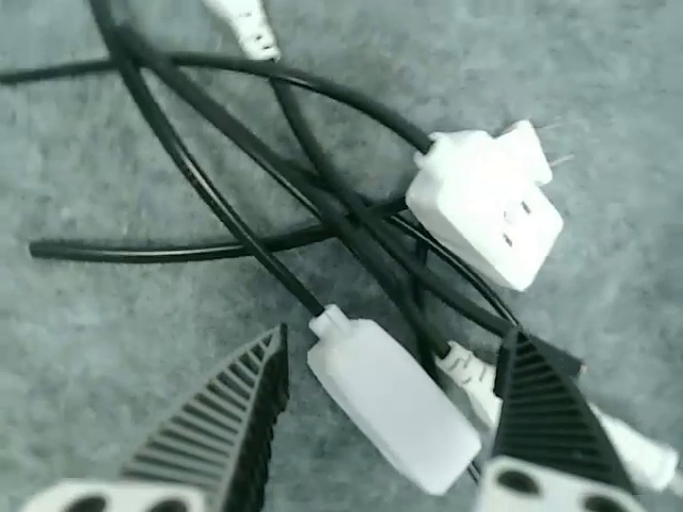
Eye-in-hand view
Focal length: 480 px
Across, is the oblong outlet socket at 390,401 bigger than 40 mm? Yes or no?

no

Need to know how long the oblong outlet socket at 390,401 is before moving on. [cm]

roughly 5.4 cm

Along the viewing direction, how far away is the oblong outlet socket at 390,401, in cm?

roughly 12.3 cm

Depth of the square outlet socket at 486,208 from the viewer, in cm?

roughly 13.6 cm

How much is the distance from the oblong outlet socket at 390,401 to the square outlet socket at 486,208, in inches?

roughly 2.3 in

